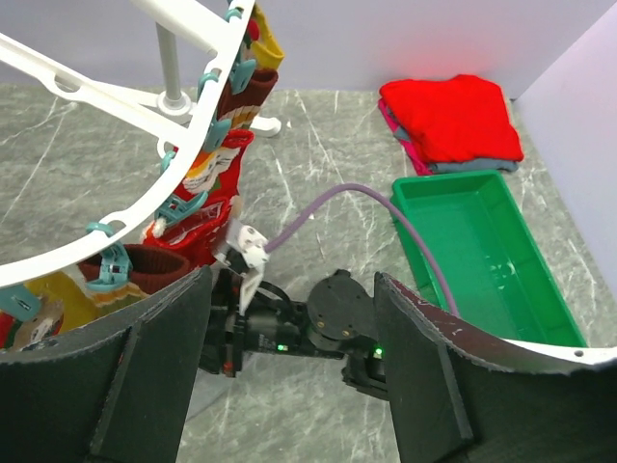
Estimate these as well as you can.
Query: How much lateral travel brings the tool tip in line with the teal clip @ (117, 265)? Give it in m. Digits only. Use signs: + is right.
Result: -0.109
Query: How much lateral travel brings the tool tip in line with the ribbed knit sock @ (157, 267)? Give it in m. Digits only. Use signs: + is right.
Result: -0.095
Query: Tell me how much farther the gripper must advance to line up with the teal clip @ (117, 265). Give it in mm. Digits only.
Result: 46
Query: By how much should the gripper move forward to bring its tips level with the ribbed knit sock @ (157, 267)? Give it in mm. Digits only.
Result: 61
